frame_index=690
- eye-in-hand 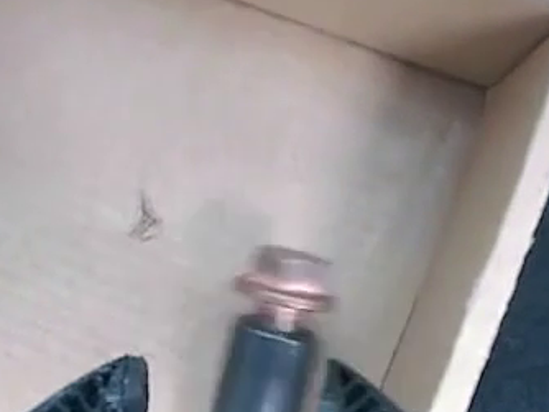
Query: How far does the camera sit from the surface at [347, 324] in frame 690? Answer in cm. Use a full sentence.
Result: The distance between the lens and the surface at [347, 324] in frame 690 is 17.2 centimeters.
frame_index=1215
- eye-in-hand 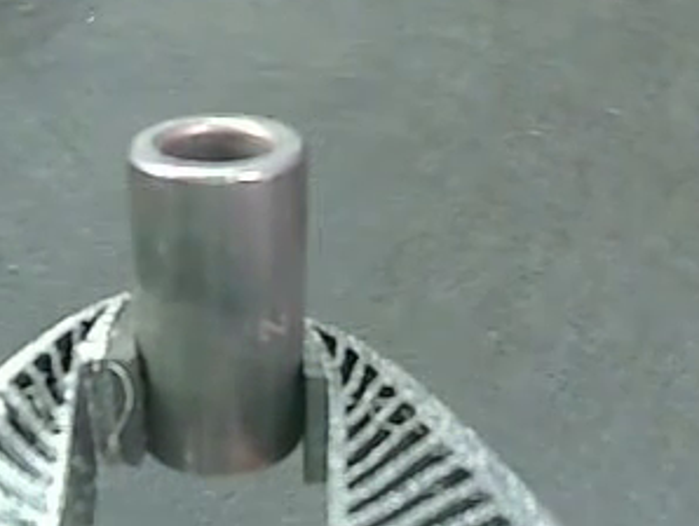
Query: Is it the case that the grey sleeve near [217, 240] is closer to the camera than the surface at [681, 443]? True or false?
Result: True
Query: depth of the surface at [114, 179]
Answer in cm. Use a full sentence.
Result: The camera depth at the surface at [114, 179] is 25.2 centimeters.
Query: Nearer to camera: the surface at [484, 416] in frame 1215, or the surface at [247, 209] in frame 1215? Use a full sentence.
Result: Measured from the camera, the closer of the surface at [484, 416] in frame 1215 and the surface at [247, 209] in frame 1215 is the surface at [247, 209] in frame 1215.
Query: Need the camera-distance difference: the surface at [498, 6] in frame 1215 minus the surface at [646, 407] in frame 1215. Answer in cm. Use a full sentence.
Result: Relative to the camera, the surface at [498, 6] in frame 1215 is deeper than the surface at [646, 407] in frame 1215 by 4.3 centimeters.
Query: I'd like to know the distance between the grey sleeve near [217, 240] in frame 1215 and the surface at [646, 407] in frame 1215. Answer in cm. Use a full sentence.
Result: A string stretched from the grey sleeve near [217, 240] in frame 1215 to the surface at [646, 407] in frame 1215 would measure 15.1 centimeters.
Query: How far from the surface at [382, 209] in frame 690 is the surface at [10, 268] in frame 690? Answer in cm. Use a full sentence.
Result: The direct distance between the surface at [10, 268] in frame 690 and the surface at [382, 209] in frame 690 works out to 8.9 centimeters.
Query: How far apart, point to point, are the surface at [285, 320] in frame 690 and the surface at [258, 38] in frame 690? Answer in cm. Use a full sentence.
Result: The surface at [285, 320] in frame 690 and the surface at [258, 38] in frame 690 sit about 6.8 centimeters from each other.
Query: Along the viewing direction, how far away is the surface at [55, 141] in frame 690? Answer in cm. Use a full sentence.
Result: The surface at [55, 141] in frame 690 is at a depth of 17.9 centimeters.
